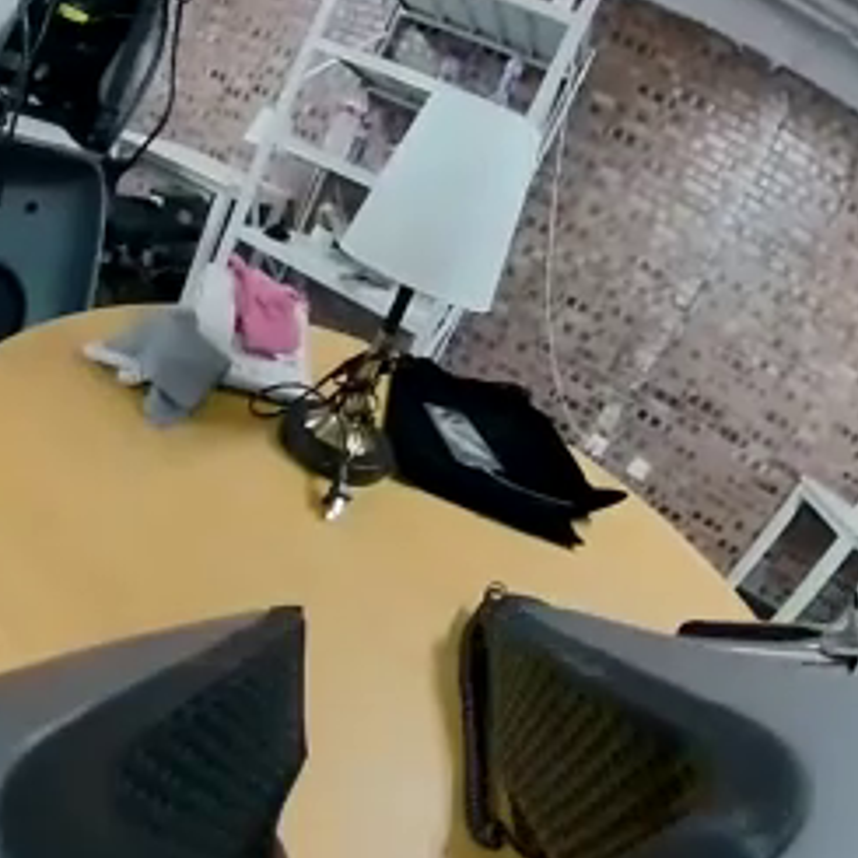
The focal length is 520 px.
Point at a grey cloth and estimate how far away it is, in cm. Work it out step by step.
Pixel: (166, 351)
Edge pixels: (135, 384), (196, 326)
Size in pixels = √((196 - 135)² + (384 - 326)²) = 84 px
Physical size ≈ 8.3 cm
Distance from the camera = focal length · physical size / size in pixels = 520 · 8.3 / 84 = 51.4 cm
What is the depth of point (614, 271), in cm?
247.8
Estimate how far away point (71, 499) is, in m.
0.363
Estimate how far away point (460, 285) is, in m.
0.474
